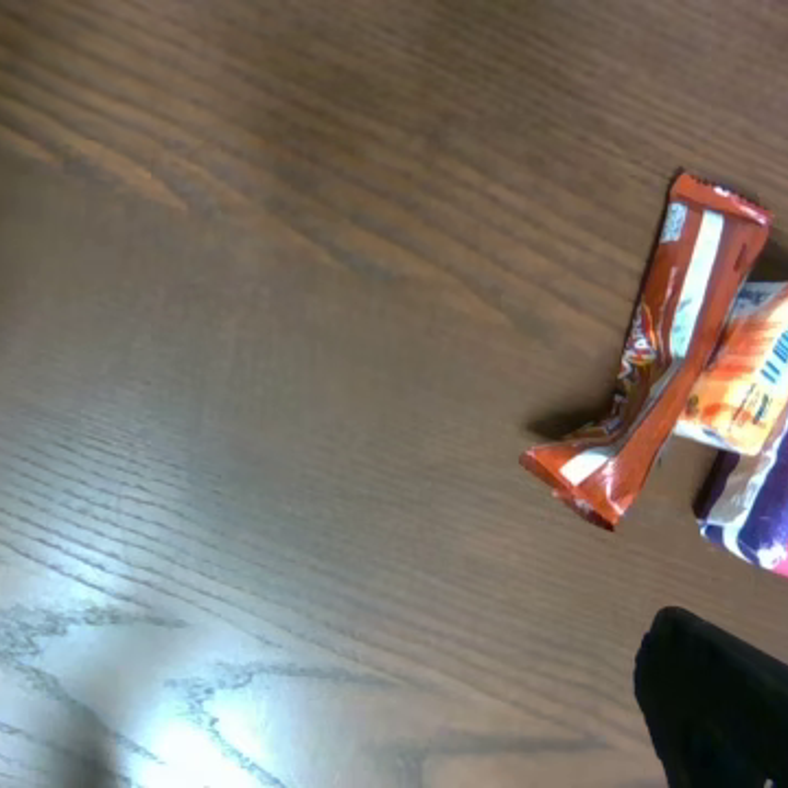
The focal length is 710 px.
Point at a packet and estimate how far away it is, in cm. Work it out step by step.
Position in the image: (594, 467)
Edges: (565, 501), (735, 195)
Apparent size = √((735 - 565)² + (501 - 195)²) = 350 px
True size ≈ 16.9 cm
Distance = focal length · true size / apparent size = 710 · 16.9 / 350 = 34.3 cm
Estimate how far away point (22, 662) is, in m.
0.342
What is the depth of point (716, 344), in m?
0.315
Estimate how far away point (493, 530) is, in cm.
35.1
